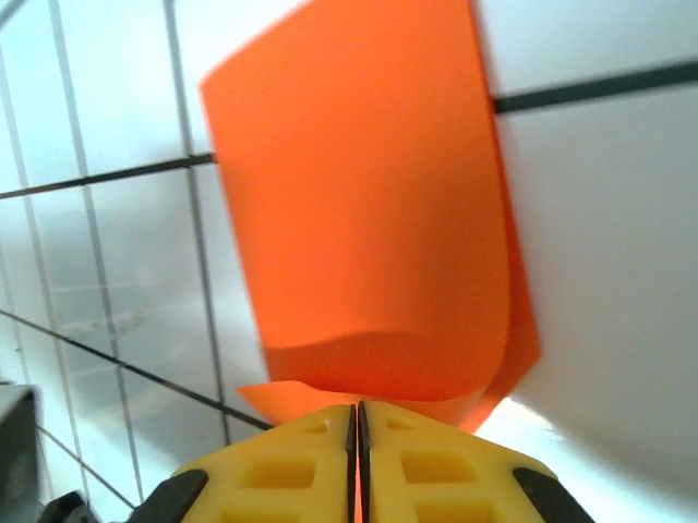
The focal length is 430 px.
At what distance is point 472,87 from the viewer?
9.1 cm

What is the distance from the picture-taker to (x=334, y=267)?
0.125m

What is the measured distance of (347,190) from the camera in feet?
0.384

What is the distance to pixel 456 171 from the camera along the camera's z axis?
97 mm

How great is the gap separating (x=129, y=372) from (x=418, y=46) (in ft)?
0.720

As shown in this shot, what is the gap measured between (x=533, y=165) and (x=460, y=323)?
0.128 ft

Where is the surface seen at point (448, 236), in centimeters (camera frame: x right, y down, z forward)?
(2.3, -0.7, 10.1)

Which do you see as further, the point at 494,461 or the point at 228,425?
the point at 228,425

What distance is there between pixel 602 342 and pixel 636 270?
16 mm

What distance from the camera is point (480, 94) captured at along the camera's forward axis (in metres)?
0.090

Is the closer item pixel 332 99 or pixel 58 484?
pixel 332 99

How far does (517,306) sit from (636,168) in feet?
0.114

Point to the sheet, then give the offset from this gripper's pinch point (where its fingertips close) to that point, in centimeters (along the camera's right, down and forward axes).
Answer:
(371, 218), offset (0.4, -4.7, 2.1)

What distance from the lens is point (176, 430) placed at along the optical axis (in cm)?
21.0

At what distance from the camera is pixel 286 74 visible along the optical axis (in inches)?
4.85

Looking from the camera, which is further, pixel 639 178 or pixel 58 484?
pixel 58 484

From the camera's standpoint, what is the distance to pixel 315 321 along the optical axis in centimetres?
13.4

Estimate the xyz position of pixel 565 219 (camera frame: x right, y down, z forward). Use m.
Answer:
(0.043, -0.009, 0.085)
